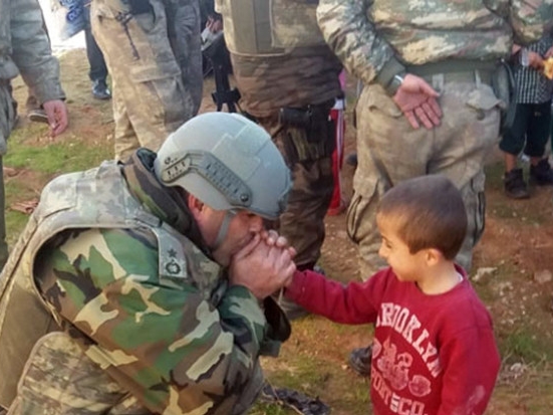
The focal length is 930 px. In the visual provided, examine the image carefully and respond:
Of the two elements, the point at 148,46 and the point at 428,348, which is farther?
the point at 148,46

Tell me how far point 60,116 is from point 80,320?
2.39 m

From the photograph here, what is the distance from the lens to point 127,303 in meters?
2.15

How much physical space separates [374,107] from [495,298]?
63.0 inches

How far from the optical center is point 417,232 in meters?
2.58

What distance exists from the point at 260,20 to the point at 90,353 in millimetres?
2432

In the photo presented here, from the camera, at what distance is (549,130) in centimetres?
595

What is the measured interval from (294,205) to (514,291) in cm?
134

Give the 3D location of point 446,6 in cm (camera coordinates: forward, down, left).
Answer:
(352, -76, -64)

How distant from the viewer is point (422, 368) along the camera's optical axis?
9.15 feet

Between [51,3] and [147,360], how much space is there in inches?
238

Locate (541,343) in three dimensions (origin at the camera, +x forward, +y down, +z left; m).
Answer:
(4.48, 0.65, -1.28)

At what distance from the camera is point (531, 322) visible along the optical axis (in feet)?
15.3

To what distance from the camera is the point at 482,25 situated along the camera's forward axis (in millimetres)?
3578

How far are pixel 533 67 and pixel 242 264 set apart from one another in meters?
3.61

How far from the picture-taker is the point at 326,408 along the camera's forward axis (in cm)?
400

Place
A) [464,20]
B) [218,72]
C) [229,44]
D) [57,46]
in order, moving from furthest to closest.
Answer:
[57,46] > [218,72] > [229,44] > [464,20]

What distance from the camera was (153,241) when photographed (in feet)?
7.21

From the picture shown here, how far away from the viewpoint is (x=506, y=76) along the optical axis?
150 inches

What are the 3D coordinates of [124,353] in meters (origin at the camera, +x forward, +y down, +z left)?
(2.20, 0.34, 0.36)

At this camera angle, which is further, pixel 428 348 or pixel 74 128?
pixel 74 128

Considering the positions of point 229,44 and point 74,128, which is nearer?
point 229,44

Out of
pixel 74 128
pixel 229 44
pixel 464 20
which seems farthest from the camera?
pixel 74 128
